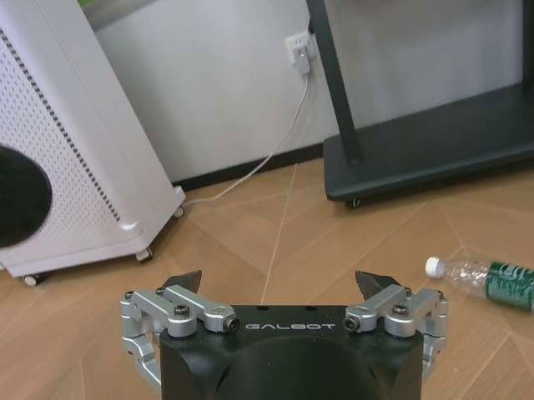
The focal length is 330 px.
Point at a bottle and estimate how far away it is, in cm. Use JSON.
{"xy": [501, 282], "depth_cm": 46.7}
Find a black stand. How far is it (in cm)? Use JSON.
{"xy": [471, 135], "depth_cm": 80.5}
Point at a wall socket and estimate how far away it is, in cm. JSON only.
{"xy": [304, 37], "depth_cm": 105.8}
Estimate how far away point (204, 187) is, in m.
1.402
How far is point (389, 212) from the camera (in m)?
0.799
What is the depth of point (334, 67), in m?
0.816
